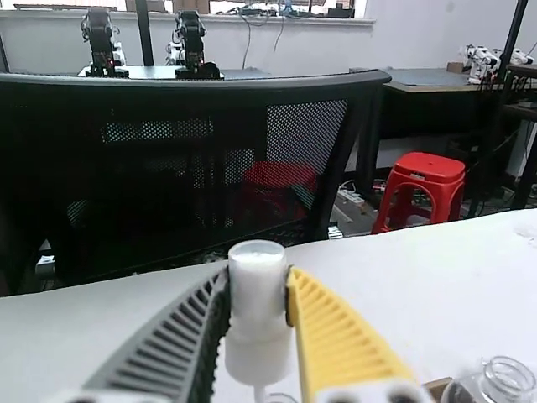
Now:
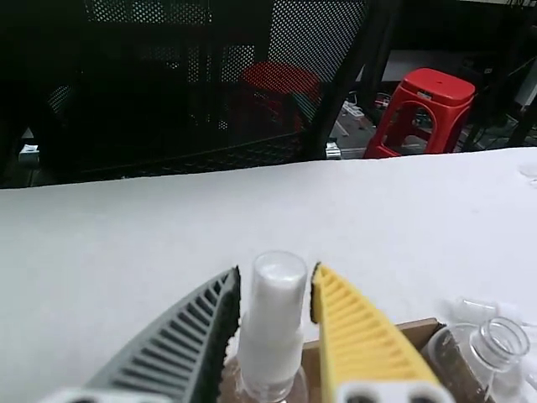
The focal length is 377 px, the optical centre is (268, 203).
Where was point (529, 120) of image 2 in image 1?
[524, 189]
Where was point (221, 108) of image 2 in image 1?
[225, 204]
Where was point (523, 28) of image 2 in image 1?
[498, 107]
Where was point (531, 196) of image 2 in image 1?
[532, 254]
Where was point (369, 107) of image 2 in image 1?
[368, 192]
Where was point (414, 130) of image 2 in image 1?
[415, 210]
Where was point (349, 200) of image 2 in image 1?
[355, 276]
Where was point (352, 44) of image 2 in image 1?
[337, 137]
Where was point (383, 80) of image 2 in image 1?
[378, 167]
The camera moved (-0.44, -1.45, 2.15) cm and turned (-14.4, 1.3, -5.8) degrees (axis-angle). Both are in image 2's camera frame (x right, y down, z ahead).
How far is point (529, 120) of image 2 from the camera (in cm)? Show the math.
Match in image 1: (524, 189)
Lens distortion: small
Corrected for the turn = (524, 189) rotated by (14.4, -1.3, 5.8) degrees = (525, 119)
Disparity in x = 525 - 529 = -4 px, too small to triangulate
Depth: about 169.8 cm
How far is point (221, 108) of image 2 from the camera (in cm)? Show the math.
Match in image 1: (225, 204)
Lens distortion: small
Corrected for the turn = (225, 204) rotated by (14.4, -1.3, 5.8) degrees = (220, 102)
Disparity in y = 102 - 108 = -6 px, too small to triangulate
Depth: about 49.8 cm
